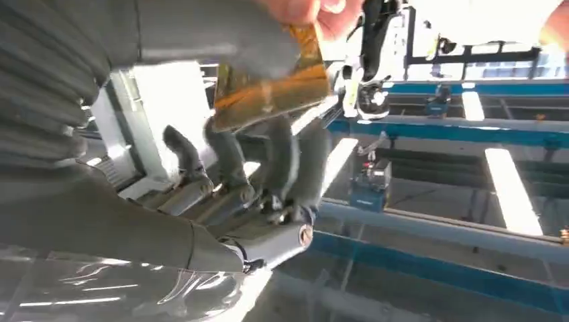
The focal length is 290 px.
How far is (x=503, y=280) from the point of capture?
178.9 centimetres

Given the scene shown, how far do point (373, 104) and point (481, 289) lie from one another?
1397 mm

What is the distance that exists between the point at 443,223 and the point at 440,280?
397 millimetres

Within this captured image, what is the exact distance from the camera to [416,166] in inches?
124.10

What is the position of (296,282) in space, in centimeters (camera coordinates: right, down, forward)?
(8.5, 89.6, 217.9)

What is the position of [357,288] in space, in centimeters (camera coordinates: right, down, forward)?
(51.7, 89.0, 204.5)

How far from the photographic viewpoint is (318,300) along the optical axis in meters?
2.029

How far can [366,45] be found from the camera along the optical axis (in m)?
1.667

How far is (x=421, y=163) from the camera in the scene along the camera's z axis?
10.296 ft

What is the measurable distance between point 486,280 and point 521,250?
331mm

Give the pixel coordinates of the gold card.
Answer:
(272, 84)

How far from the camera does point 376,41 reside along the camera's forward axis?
165.5 centimetres

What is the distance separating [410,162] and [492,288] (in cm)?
157.2

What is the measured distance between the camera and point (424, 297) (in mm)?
1903

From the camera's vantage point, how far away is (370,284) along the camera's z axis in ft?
6.749
